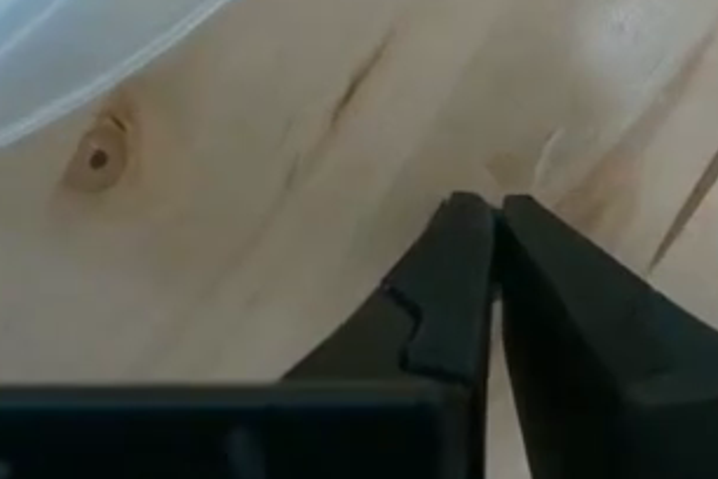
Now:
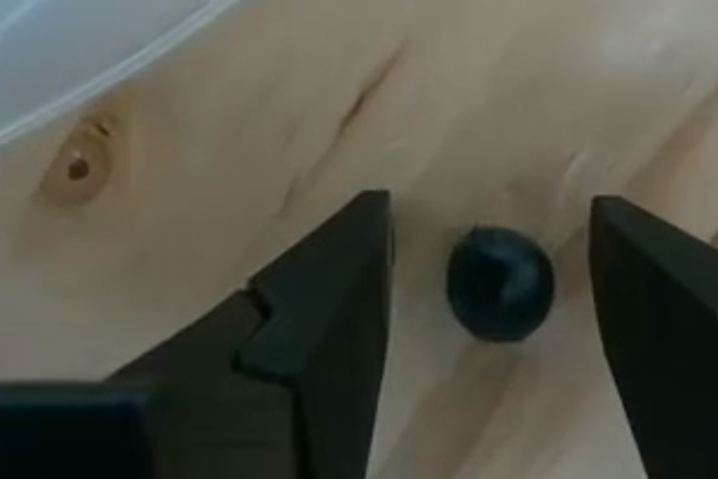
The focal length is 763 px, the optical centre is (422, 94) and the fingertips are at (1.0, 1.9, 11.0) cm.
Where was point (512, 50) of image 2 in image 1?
[491, 37]
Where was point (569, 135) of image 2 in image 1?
[545, 115]
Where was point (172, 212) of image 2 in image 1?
[185, 195]
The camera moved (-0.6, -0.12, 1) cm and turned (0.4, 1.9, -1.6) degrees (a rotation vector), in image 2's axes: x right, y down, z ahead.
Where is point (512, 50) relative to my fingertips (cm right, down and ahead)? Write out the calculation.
Match in image 1: (491, 37)
Lens distortion: small
With the camera's turn undone = (491, 37) rotated by (-0.4, -1.9, 1.6) degrees = (467, 44)
Disparity in x = 467 - 512 = -45 px
Pixels from centre = 467 - 422 = 45 px
Depth = (focal length * move right - pixels from centre * move ahead) / disparity = (763 * (-0.6) - 45 * 1) / (-45) = (-457.8 - 45) / (-45) = -502.8 / (-45) = 11.2 cm
Right of the camera = (x - centre x) * depth / focal length = (512 - 422) * 11.2 / 763 = 1.3 cm
Down from the camera = (y - centre y) * depth / focal length = (50 - 94) * 11.2 / 763 = -0.6 cm
Offset = (right, down, depth) - fingertips = (1.3, -0.6, 11.2) - (1.0, 1.9, 11.0) = (0.3, -2.5, 0.2) cm
Between the fingers? no
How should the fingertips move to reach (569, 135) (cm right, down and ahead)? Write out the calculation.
Match in image 1: (545, 115)
Lens distortion: small
With the camera's turn undone = (545, 115) rotated by (-0.4, -1.9, 1.6) degrees = (518, 123)
Disparity in x = 518 - 569 = -51 px
Pixels from centre = 518 - 422 = 96 px
Depth = (focal length * move right - pixels from centre * move ahead) / disparity = (763 * (-0.6) - 96 * 1) / (-51) = (-457.8 - 96) / (-51) = -553.8 / (-51) = 10.9 cm
Right of the camera = (x - centre x) * depth / focal length = (569 - 422) * 10.9 / 763 = 2.1 cm
Down from the camera = (y - centre y) * depth / focal length = (135 - 94) * 10.9 / 763 = 0.6 cm
Offset = (right, down, depth) - fingertips = (2.1, 0.6, 10.9) - (1.0, 1.9, 11.0) = (1.1, -1.3, -0.1) cm
Between the fingers? maybe
